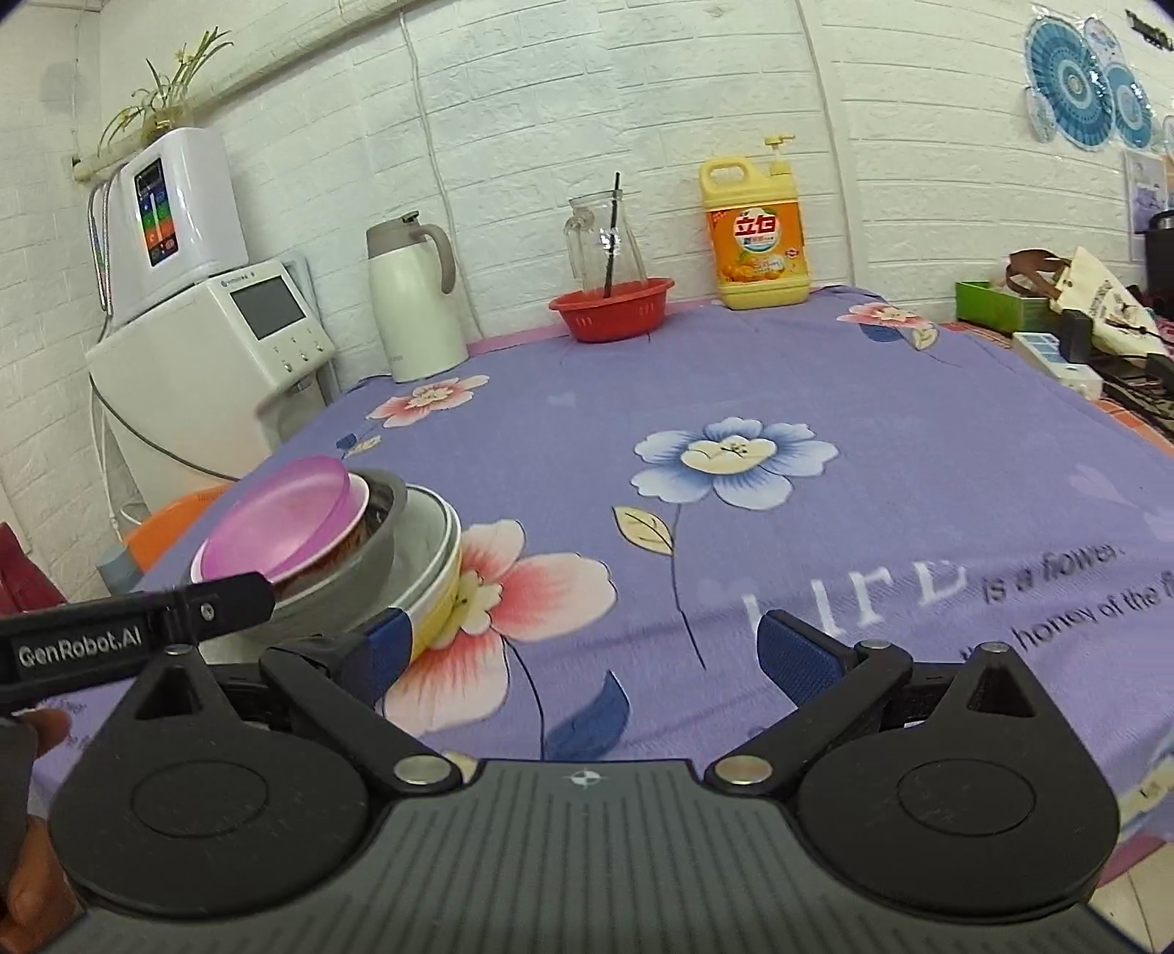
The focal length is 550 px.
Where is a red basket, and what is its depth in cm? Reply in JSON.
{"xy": [633, 310], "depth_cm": 70.9}
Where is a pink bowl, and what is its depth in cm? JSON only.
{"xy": [291, 518], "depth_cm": 28.5}
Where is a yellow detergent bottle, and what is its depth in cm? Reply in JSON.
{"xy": [752, 210], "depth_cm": 69.6}
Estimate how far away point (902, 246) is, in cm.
79.4
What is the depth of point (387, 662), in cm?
11.0
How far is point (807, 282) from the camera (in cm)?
74.0
